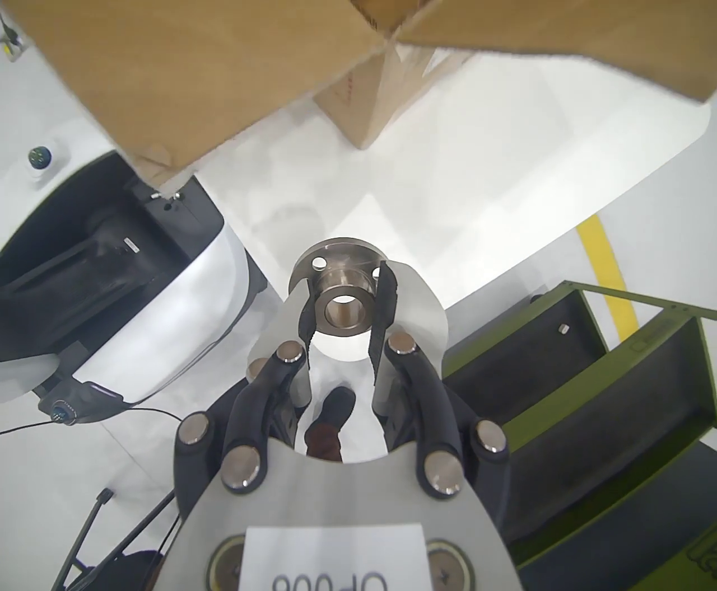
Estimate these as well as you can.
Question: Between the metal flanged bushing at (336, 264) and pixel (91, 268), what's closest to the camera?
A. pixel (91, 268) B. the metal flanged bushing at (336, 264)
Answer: B.

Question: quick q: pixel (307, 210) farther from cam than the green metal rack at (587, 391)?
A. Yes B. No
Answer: B.

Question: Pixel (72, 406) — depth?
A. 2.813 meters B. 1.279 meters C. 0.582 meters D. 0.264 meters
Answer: C.

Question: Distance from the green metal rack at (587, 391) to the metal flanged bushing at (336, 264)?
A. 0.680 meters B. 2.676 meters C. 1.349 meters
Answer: A.

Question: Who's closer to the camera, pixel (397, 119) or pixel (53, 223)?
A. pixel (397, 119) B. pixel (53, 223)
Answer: A.

